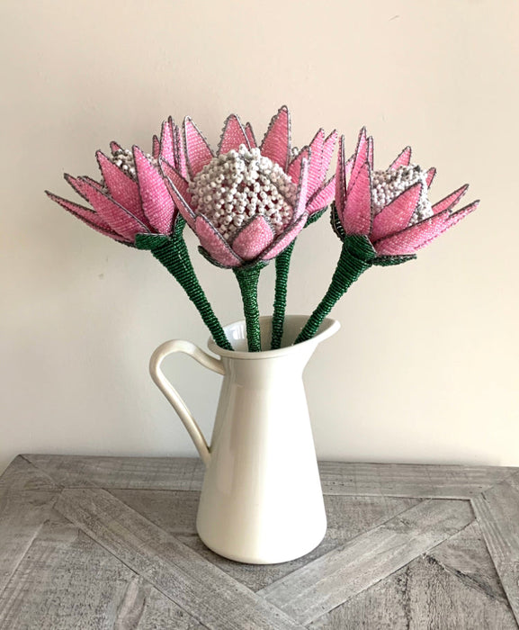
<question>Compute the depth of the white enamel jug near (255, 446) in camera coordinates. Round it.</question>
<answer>The white enamel jug near (255, 446) sits about 110 cm away.</answer>
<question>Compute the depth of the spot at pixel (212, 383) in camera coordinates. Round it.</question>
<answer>The spot at pixel (212, 383) sits about 135 cm away.</answer>
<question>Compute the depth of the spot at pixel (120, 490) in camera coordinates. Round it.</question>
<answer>The spot at pixel (120, 490) sits about 128 cm away.</answer>
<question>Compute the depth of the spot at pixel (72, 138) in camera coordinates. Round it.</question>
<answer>The spot at pixel (72, 138) sits about 124 cm away.</answer>
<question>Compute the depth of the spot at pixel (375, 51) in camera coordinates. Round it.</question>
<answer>The spot at pixel (375, 51) sits about 118 cm away.</answer>
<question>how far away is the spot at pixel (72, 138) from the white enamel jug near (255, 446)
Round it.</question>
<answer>My estimate is 48 cm.</answer>
